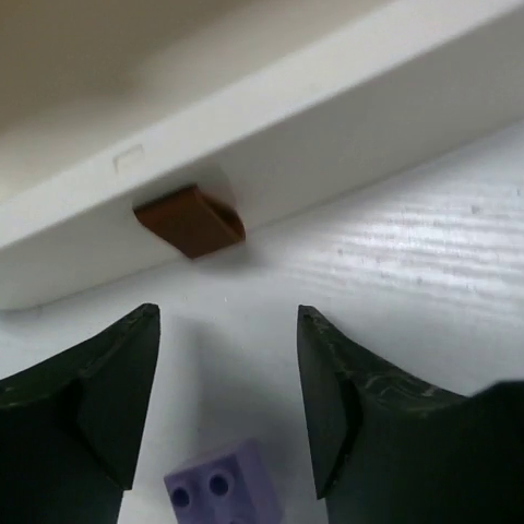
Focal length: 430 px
Say whether the light purple lego located at column 224, row 491 is less than 40 mm from the pincer tips.
nope
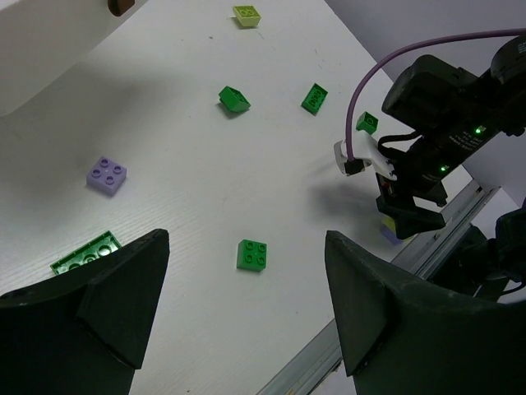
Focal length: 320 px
Say whether the flat green plate located at column 85, row 253 is less than 100 mm from the pincer tips.
nope
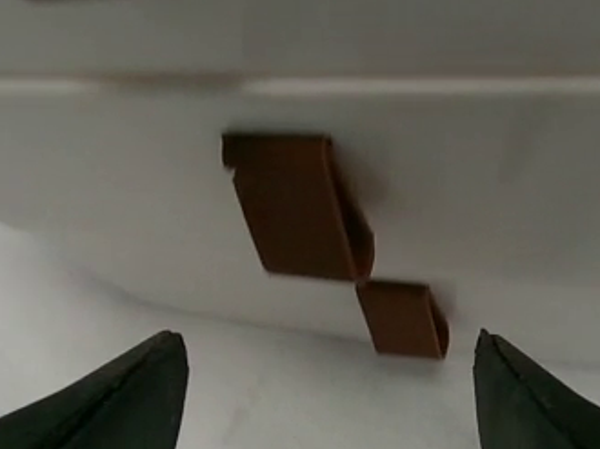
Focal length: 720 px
Say whether the lowest handle located at column 404, row 319 is less than 30 mm from the pincer tips.
nope
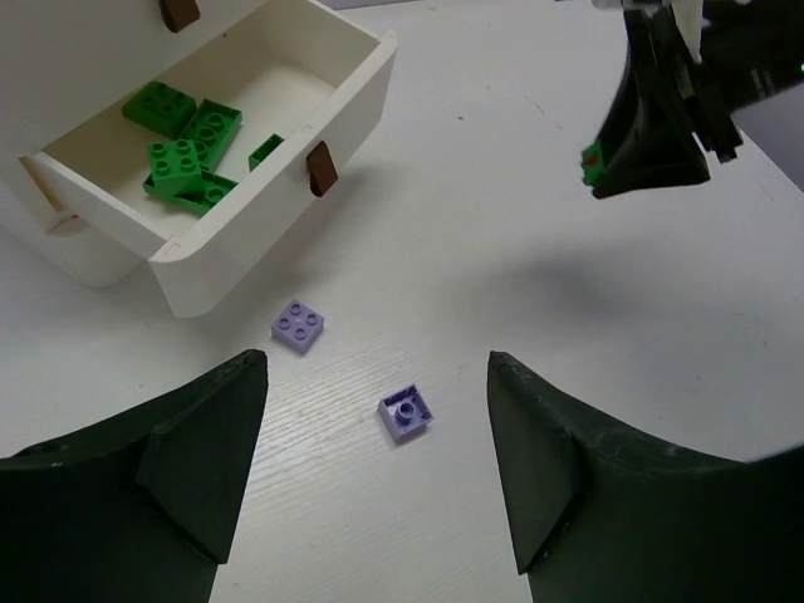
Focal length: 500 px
Say whether the drawer located at column 240, row 258 is less than 400 mm from the pincer tips.
yep
